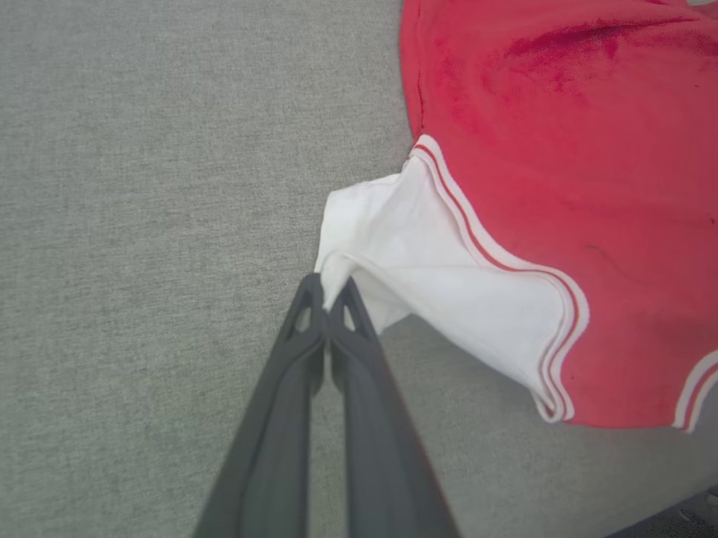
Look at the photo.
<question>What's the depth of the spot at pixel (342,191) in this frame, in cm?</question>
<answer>I'd say 18 cm.</answer>
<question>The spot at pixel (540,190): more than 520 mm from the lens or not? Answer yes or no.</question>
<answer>No.</answer>
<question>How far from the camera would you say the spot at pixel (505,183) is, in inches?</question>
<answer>I'd say 8 in.</answer>
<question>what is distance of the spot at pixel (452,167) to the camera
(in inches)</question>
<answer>Approximately 8 in.</answer>
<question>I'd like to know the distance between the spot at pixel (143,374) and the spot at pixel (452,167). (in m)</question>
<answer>approx 0.18 m</answer>
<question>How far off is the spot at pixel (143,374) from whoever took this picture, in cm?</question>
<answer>About 15 cm from the camera.</answer>
